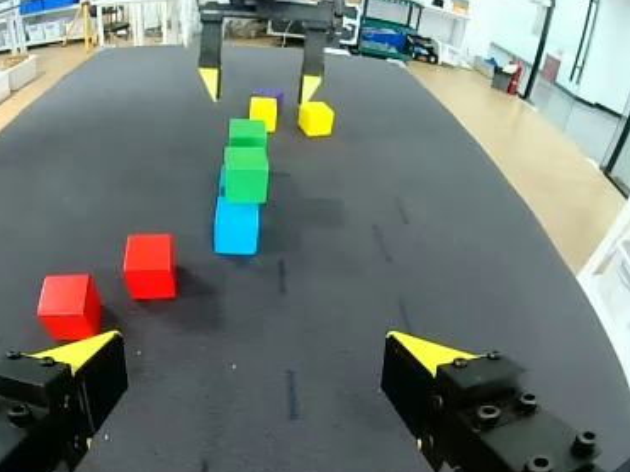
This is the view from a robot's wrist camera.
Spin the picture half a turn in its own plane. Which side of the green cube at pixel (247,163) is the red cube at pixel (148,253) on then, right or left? right
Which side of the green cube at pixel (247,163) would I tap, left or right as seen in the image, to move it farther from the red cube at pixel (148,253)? left
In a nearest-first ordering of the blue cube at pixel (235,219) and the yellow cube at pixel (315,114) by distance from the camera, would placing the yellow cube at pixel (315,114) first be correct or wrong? wrong
